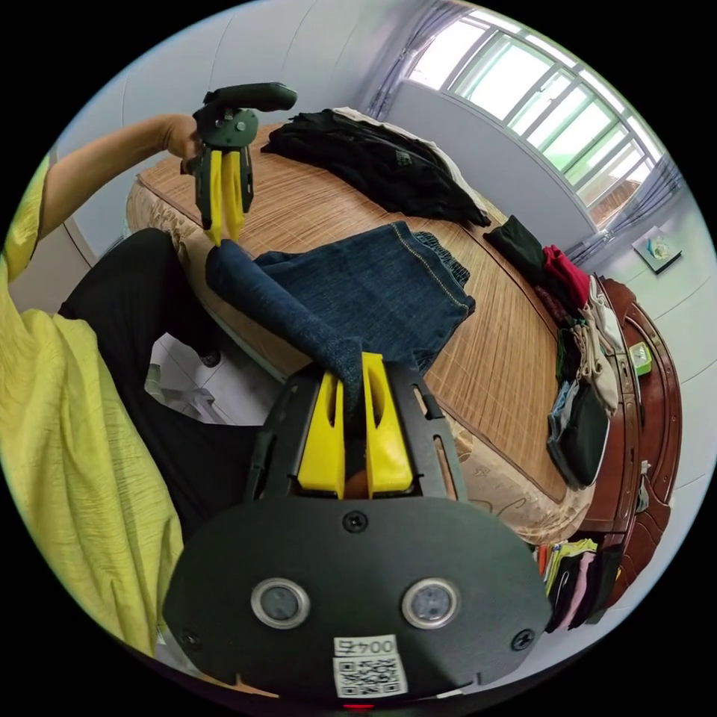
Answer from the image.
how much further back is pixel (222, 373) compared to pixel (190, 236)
Around 54.6 cm.
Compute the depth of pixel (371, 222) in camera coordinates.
Around 63.8 cm.
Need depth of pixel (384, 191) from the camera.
Around 65.9 cm.
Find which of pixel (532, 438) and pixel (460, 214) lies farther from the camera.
Pixel (460, 214).
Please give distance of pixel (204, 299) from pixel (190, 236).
Around 20.5 cm.
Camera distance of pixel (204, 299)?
Around 52.8 cm.
